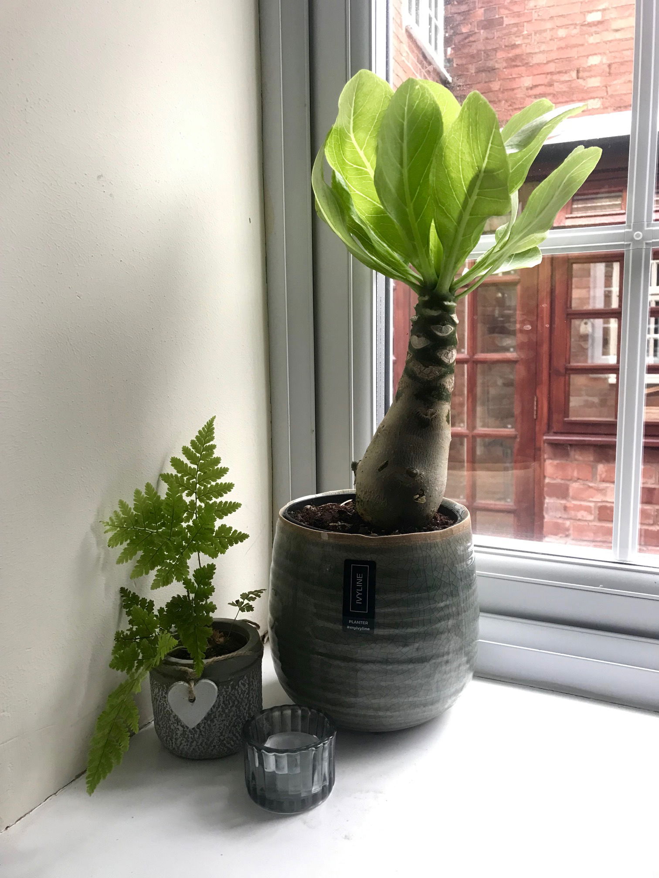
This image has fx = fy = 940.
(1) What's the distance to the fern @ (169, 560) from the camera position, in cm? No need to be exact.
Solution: 80 centimetres
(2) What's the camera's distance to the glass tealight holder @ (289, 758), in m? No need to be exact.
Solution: 0.73 metres
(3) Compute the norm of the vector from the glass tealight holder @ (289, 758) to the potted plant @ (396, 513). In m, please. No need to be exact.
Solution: 0.22 metres
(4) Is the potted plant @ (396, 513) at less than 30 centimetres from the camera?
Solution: no
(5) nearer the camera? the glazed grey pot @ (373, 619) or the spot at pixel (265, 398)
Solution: the glazed grey pot @ (373, 619)
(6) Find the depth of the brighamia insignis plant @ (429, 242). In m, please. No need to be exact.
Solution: 0.80 metres
